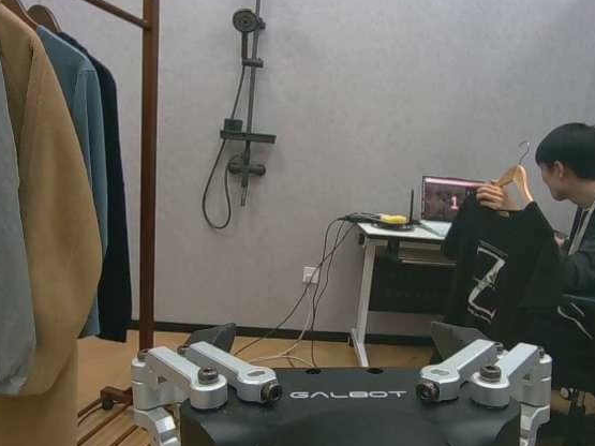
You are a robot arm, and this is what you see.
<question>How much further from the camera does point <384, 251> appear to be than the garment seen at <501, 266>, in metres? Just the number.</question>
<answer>0.86</answer>
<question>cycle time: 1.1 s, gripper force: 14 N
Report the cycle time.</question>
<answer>The cycle time is 1.1 s.</answer>
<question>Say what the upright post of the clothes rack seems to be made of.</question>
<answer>It seems to be made of dark brown wood.</answer>
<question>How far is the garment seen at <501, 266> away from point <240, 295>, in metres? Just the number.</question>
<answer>1.37</answer>
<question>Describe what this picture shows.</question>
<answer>A robot's view of a room with clothes on a rack at the left, a shower fixture on the wall, and a person at the right holding up a black shirt on a hanger beside a desk.</answer>
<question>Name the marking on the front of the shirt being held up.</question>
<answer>A large letter Z</answer>
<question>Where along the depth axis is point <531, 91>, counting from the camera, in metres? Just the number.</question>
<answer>1.96</answer>
